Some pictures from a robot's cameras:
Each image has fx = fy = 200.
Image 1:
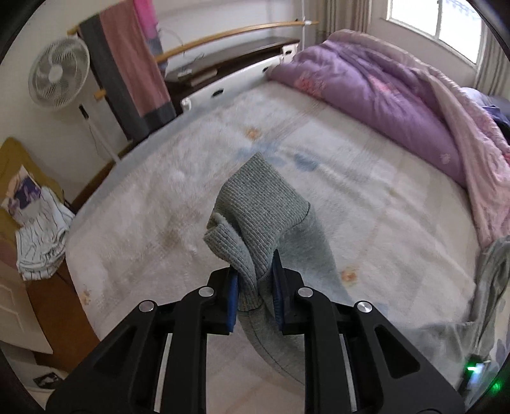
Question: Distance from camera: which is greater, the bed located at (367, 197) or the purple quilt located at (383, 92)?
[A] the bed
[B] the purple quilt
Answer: [B] the purple quilt

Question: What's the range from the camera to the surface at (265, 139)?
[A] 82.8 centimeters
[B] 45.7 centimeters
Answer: [B] 45.7 centimeters

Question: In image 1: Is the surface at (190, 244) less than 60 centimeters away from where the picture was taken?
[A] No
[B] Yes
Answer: [B] Yes

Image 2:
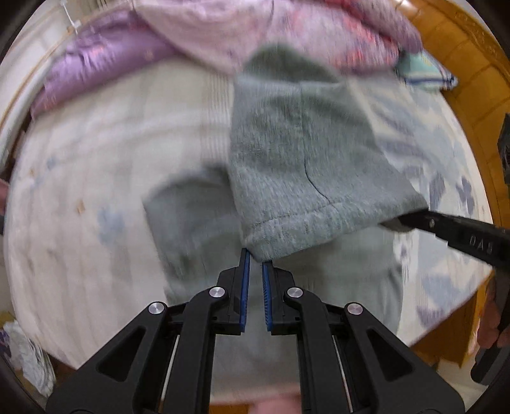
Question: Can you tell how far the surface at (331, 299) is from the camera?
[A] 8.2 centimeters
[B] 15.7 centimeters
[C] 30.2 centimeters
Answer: [C] 30.2 centimeters

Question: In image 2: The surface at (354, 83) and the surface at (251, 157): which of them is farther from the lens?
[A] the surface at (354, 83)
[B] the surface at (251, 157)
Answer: [A] the surface at (354, 83)

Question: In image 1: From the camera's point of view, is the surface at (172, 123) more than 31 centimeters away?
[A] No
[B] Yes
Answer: [B] Yes

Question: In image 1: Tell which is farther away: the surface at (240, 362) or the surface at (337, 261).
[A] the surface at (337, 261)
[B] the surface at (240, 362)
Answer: [A] the surface at (337, 261)

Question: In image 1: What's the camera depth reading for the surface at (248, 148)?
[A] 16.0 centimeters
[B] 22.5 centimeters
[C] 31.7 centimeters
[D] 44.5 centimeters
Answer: [D] 44.5 centimeters

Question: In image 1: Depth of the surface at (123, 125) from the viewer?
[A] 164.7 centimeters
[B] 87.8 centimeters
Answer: [B] 87.8 centimeters

